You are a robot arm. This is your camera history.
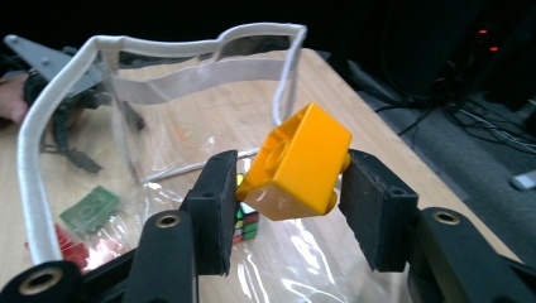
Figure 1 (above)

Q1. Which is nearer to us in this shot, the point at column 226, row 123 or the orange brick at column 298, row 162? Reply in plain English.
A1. the orange brick at column 298, row 162

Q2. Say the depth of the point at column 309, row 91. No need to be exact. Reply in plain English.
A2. Maybe 54cm.

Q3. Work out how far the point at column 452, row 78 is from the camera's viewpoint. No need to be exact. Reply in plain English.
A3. Looks like 163cm.

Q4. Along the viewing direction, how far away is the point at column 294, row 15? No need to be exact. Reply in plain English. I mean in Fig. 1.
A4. Its depth is about 142cm.

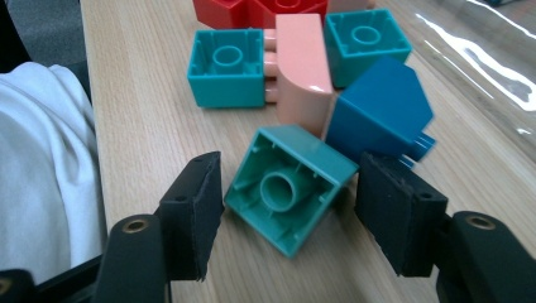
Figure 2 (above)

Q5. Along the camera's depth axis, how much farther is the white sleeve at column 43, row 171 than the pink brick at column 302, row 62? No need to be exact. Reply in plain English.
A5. Looks like 4cm.

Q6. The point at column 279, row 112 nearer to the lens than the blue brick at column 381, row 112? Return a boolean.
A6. false

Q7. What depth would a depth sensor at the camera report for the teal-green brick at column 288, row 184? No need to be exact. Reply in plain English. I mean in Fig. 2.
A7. It's 10cm away.

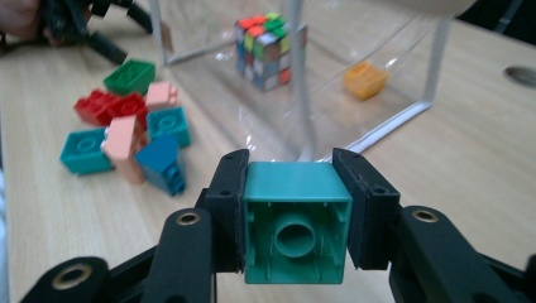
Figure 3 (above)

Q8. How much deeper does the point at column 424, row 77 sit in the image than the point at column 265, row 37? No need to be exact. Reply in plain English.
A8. About 6cm further away.

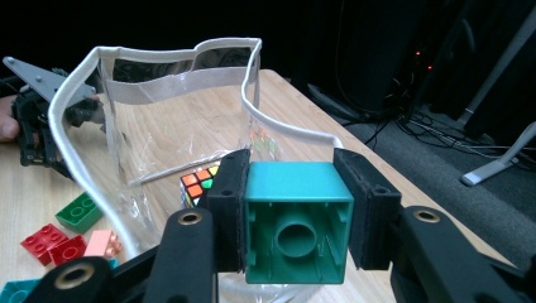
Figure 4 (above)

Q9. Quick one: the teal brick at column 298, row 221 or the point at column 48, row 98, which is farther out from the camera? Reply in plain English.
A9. It's the point at column 48, row 98.

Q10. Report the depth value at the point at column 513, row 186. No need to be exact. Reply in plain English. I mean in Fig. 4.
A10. I'd estimate 153cm.

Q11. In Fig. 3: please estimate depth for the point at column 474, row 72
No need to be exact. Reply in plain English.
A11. It's about 33cm away.

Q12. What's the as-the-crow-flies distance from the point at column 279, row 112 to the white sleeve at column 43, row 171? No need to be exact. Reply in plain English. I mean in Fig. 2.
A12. It's about 13cm.

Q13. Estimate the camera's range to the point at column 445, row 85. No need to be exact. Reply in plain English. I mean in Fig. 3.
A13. It's about 31cm away.

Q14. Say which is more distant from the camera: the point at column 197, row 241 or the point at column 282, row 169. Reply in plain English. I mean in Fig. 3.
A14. I'd go with the point at column 282, row 169.

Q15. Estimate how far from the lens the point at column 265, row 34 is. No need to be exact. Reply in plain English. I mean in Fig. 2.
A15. Depth: 12cm.

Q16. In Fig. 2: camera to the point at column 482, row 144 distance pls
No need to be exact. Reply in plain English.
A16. 12cm.

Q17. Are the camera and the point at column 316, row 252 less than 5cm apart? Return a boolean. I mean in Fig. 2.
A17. false

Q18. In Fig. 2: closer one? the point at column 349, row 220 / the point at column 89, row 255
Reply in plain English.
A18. The point at column 349, row 220 is closest.

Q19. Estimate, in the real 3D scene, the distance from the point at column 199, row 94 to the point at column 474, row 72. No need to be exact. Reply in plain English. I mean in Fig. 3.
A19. approx 33cm

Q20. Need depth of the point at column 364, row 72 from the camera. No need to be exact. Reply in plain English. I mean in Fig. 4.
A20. 165cm, roughly.

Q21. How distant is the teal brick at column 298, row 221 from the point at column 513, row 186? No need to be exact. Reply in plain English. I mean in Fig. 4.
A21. I get 200cm.

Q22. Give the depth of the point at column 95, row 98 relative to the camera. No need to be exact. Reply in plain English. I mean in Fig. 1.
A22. It's about 37cm away.

